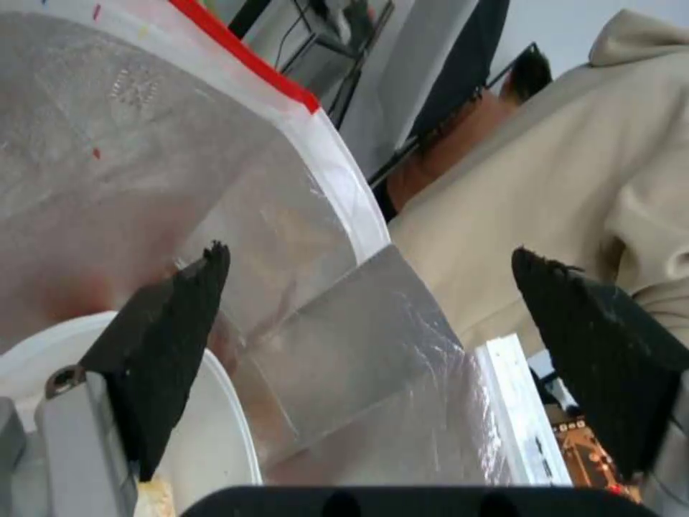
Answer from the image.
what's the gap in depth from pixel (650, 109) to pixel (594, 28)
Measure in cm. 135.7 cm
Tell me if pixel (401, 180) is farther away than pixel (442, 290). yes
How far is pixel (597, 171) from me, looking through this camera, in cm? 56.9 cm
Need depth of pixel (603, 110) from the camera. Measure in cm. 58.2 cm
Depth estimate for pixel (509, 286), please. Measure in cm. 60.6 cm
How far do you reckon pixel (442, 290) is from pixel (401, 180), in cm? 119.0 cm
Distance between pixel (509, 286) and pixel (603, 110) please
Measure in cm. 27.1 cm
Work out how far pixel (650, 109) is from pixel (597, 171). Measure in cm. 10.8 cm
